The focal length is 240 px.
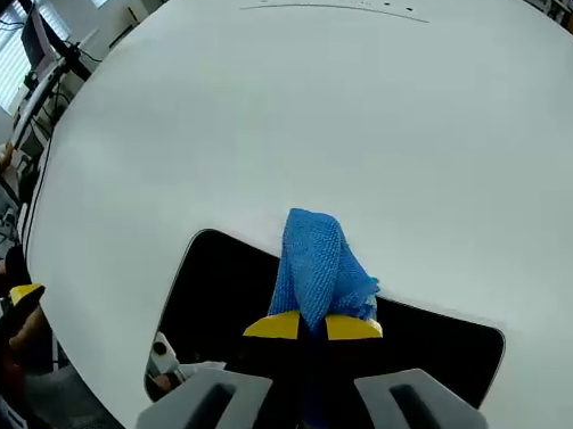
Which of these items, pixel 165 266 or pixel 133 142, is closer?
pixel 165 266

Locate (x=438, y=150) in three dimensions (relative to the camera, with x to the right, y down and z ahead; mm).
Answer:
(107, -45, 141)

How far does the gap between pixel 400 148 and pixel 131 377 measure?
0.899ft

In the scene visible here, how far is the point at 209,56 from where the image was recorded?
23.3 cm

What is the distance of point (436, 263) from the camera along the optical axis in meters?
0.120

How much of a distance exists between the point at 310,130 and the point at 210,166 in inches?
3.15

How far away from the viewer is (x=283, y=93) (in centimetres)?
18.4

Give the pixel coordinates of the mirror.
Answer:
(212, 293)

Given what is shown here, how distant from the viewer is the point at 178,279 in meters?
0.144

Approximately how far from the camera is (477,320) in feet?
0.331

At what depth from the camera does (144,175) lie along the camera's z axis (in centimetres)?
18.8

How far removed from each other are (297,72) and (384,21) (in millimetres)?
154

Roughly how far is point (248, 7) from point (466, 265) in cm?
43.5

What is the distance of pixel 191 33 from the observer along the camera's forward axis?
0.905 feet

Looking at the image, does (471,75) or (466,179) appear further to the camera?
(471,75)

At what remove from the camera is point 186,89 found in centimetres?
21.7

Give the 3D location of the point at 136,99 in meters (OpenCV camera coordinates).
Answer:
(-0.197, -0.146, 0.239)

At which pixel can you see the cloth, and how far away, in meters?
(318, 261), 0.106 meters

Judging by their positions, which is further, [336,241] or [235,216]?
[235,216]
